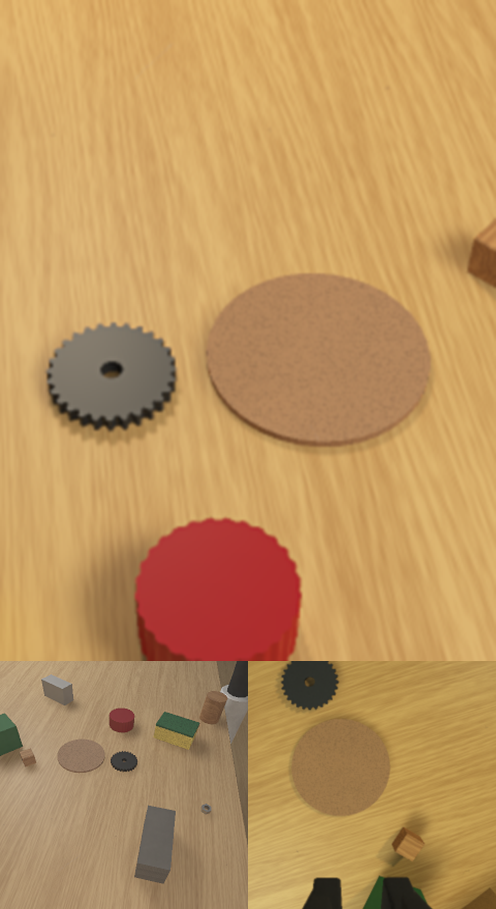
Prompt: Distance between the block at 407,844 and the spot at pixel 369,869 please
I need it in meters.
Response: The actual distance between the block at 407,844 and the spot at pixel 369,869 is close to 0.057 metres.

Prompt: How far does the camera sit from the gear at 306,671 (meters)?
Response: From the lens, the gear at 306,671 is about 0.315 metres away.

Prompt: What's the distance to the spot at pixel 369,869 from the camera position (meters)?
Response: Along the camera's viewing axis, the spot at pixel 369,869 is 0.372 metres out.

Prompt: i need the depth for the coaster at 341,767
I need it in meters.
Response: The coaster at 341,767 has a depth from the camera of 0.342 metres.

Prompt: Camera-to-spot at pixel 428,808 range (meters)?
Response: The camera is separated from the spot at pixel 428,808 by 0.365 metres.

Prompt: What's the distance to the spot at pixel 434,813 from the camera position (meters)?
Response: Seen from the camera, the spot at pixel 434,813 lies at a depth of 0.368 metres.

